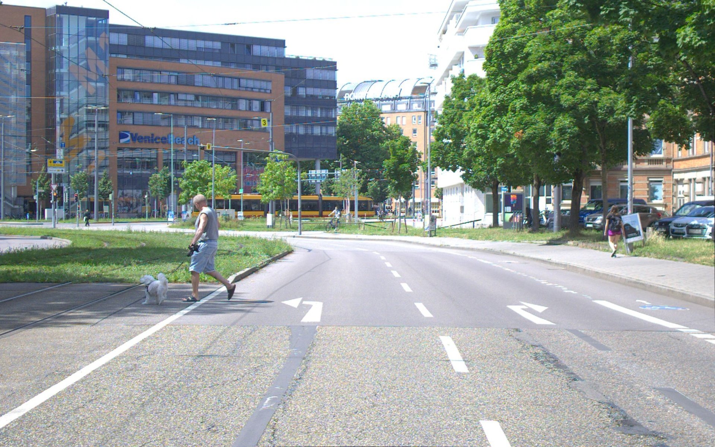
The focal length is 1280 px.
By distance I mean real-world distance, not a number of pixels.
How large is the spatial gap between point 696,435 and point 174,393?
4.18 metres

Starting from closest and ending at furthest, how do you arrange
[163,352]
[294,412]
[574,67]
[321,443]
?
[321,443] → [294,412] → [163,352] → [574,67]

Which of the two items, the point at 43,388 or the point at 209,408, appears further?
the point at 43,388

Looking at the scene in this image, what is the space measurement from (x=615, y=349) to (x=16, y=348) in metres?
6.46

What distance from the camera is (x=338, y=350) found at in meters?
13.5

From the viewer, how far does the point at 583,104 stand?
163 ft

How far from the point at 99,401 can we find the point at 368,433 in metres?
2.44

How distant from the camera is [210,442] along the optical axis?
8.46m

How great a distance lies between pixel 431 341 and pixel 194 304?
555 centimetres

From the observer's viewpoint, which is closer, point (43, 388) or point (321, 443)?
point (321, 443)

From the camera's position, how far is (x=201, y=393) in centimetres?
1053

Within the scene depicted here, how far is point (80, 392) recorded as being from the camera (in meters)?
10.6

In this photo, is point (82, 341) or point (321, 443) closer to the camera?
point (321, 443)

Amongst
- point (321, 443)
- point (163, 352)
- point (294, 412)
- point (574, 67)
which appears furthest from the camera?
point (574, 67)

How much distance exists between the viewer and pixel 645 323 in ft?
58.9

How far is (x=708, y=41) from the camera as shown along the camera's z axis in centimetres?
2562

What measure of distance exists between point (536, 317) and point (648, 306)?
3790 millimetres

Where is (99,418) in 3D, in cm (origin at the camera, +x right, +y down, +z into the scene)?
(-186, 144, 928)

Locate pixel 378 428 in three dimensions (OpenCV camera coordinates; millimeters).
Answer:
(165, 1470, 8991)

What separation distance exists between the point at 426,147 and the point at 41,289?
5786cm

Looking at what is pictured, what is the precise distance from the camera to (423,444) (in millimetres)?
8342

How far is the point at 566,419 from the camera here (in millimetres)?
9535

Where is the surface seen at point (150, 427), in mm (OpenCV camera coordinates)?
(-1442, 1460, 8993)
